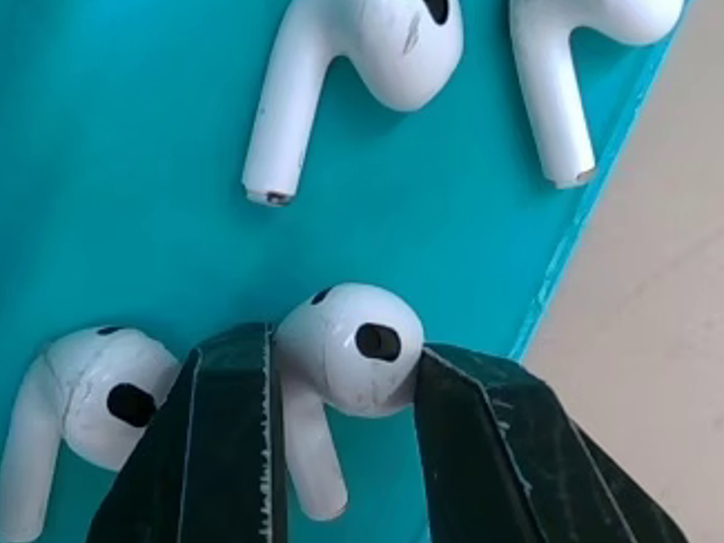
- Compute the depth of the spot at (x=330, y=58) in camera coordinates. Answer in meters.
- 0.100 m
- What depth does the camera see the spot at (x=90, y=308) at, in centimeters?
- 10.2 cm
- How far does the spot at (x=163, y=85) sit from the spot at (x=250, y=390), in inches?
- 1.6 in
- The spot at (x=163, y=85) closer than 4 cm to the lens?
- no
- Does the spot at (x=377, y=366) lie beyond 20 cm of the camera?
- no
